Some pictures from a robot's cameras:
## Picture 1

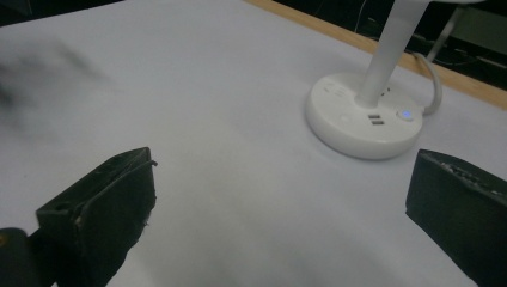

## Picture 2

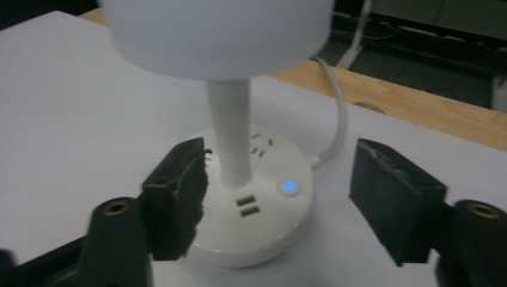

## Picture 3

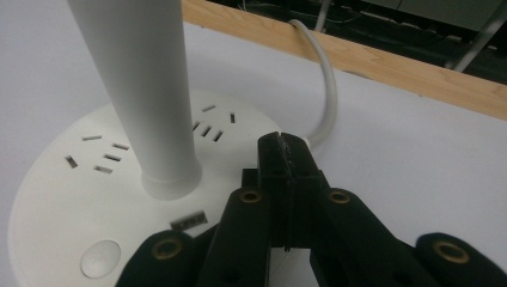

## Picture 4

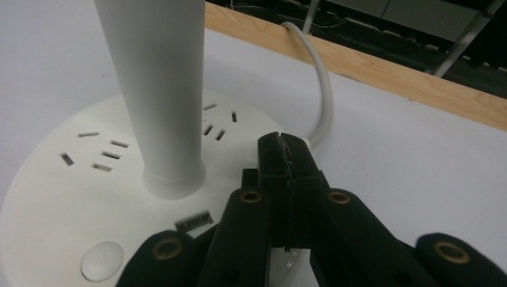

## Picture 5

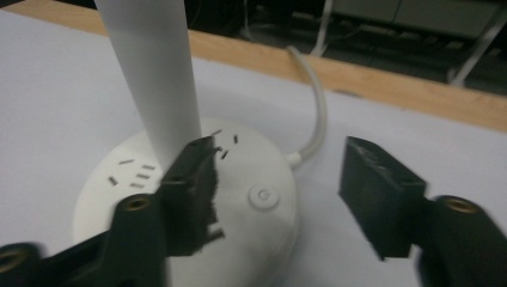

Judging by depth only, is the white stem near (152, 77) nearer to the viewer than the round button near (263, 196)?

Yes.

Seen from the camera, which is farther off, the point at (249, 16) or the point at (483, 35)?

point at (249, 16)

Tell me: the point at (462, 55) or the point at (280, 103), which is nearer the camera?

point at (280, 103)

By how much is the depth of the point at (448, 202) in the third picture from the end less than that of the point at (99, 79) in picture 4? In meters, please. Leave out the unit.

0.029

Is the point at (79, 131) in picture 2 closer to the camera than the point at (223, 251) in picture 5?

No.

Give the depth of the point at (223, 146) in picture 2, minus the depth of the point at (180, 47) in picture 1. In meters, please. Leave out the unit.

-0.226

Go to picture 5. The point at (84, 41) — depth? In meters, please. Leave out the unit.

0.313

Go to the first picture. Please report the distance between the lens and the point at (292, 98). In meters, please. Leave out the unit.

0.316

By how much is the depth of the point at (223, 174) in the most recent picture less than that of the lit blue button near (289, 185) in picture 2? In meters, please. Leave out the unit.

0.041

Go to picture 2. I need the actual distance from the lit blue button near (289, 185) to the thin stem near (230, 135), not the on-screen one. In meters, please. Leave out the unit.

0.063

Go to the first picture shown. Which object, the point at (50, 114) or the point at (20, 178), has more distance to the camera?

point at (50, 114)

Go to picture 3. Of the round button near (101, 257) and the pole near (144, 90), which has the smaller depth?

pole

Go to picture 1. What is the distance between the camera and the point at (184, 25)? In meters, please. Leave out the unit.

0.436

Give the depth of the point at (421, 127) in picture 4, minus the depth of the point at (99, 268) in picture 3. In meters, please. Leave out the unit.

0.115

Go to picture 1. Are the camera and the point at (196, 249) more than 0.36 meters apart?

No.

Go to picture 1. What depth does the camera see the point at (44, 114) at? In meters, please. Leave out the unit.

0.273

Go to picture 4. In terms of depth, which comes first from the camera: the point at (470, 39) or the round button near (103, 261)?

round button near (103, 261)

